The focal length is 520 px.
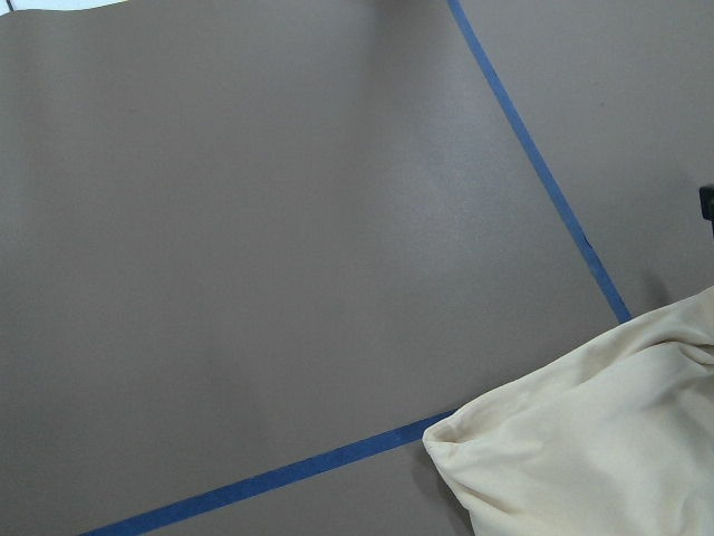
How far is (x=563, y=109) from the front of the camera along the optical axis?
40.6cm

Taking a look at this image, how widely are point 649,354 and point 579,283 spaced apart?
0.062 metres

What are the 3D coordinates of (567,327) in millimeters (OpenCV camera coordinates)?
(137, 37, 340)

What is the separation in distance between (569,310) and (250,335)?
21.0 cm

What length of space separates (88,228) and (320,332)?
17.7 cm

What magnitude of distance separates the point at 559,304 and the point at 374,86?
217 mm

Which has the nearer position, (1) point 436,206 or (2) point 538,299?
(2) point 538,299

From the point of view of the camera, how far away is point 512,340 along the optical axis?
1.101 feet

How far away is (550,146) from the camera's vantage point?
39.3 centimetres

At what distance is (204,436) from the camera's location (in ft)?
1.008

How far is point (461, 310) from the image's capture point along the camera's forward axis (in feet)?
1.120

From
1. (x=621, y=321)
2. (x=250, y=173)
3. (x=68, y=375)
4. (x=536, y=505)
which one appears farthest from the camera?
(x=250, y=173)

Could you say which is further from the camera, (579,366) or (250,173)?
(250,173)

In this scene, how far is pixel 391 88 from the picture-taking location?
16.13 inches

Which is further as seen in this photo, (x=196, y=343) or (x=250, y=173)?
(x=250, y=173)

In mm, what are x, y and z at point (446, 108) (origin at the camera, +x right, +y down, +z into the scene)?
(69, -126, 404)

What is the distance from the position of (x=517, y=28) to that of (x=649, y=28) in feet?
0.380

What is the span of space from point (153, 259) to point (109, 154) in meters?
0.094

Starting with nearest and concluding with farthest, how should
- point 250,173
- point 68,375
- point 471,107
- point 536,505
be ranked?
point 536,505, point 68,375, point 250,173, point 471,107

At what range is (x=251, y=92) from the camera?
15.92 inches

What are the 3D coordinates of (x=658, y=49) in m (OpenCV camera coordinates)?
(0.253, -0.186, 0.433)

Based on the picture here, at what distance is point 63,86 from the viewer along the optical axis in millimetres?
401

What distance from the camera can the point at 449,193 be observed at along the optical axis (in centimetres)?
37.5
